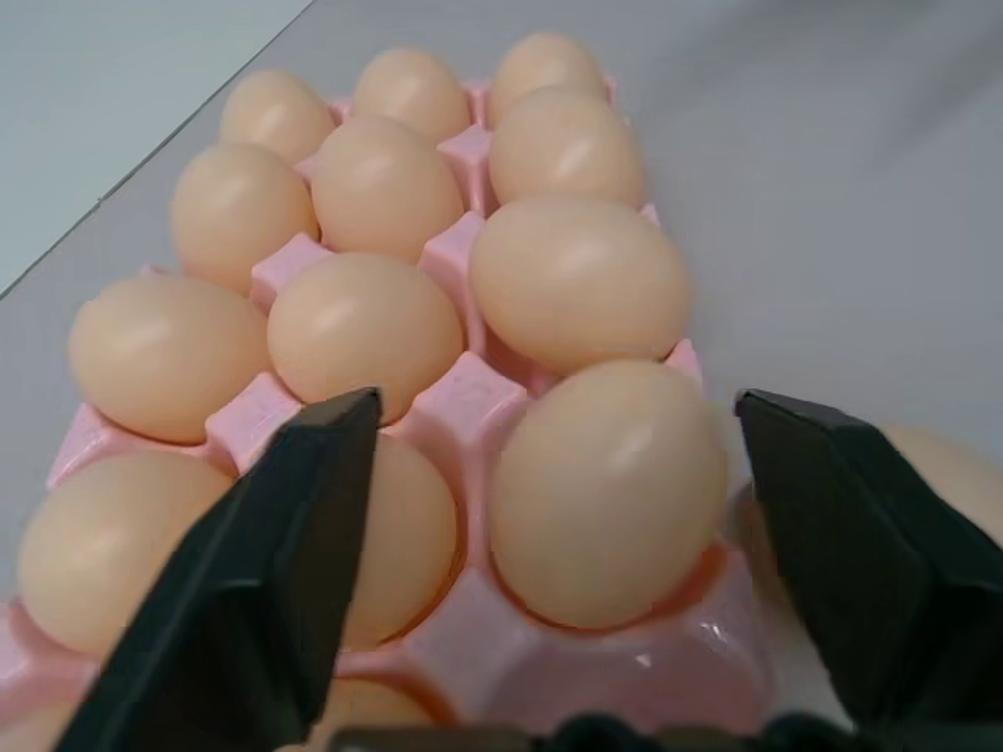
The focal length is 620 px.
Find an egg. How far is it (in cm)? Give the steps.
Location: (165, 348)
Opposite edges: (105, 416), (218, 288)
Apparent size = √((218 − 105)² + (416 − 288)²) = 171 px
Actual size ≈ 3.6 cm
Distance from the camera = focal length × actual size / apparent size = 620 × 3.6 / 171 = 13.1 cm
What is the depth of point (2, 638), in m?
0.107
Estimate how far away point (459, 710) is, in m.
0.092
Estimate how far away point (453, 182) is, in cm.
16.0
